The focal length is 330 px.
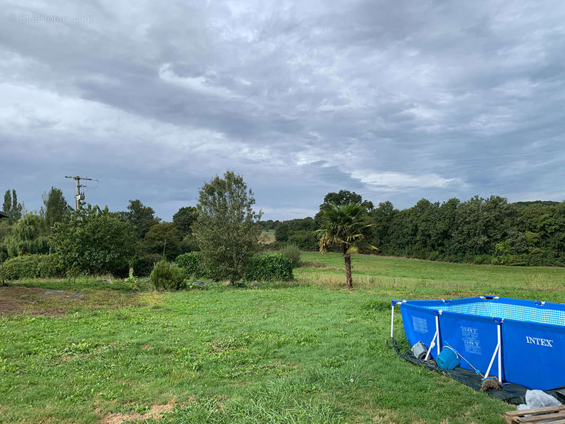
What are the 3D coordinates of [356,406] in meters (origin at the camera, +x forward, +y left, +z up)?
(4.38, -0.98, -2.56)

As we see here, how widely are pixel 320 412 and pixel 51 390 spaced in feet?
12.8

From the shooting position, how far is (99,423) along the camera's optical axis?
399 centimetres

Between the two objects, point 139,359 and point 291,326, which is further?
point 291,326

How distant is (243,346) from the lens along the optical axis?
7.03 m

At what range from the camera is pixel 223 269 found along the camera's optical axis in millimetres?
19312

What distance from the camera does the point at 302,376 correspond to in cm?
526

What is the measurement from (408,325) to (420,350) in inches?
30.2

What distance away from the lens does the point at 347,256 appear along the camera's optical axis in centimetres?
1852

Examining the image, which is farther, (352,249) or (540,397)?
(352,249)

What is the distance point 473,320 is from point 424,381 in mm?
1307

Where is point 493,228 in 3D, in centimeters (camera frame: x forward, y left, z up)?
(4753, -3023, -239)

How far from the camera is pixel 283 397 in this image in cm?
448

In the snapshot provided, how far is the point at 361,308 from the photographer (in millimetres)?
11430

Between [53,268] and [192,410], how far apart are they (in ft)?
74.5

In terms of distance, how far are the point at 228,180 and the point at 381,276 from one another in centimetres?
1864

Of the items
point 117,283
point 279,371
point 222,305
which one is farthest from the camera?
point 117,283

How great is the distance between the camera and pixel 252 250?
1983 cm

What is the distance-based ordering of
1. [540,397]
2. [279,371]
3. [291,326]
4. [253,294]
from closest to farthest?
1. [540,397]
2. [279,371]
3. [291,326]
4. [253,294]

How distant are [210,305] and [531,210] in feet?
162

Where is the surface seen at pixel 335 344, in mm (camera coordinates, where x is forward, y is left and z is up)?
(7086, -1125, -2833)

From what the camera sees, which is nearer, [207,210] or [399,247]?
[207,210]

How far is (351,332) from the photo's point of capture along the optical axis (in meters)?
8.21
